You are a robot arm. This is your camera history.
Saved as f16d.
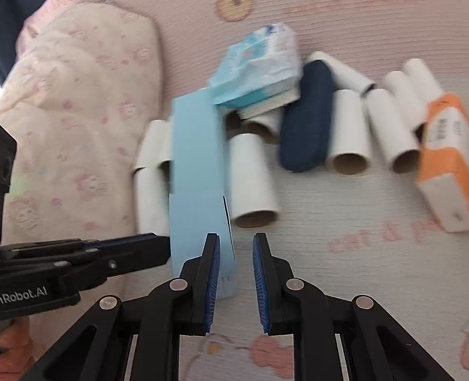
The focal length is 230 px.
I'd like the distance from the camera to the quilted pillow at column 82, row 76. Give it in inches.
10.4 inches.
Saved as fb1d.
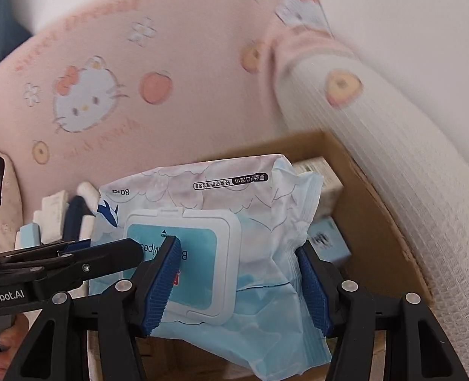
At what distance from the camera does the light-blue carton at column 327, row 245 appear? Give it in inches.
10.7 inches.
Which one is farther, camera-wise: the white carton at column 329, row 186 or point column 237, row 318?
The white carton at column 329, row 186.
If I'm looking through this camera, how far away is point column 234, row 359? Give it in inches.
3.5 inches.
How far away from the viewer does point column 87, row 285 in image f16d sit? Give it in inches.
3.2 inches.
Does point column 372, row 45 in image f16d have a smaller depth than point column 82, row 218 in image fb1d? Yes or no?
Yes.
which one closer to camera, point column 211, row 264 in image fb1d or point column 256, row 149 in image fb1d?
Point column 211, row 264 in image fb1d.
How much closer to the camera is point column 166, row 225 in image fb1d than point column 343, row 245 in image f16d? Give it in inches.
2.4 inches.
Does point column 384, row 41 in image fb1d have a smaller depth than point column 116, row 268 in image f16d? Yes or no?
No.
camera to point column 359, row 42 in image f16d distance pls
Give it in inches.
10.2 inches.
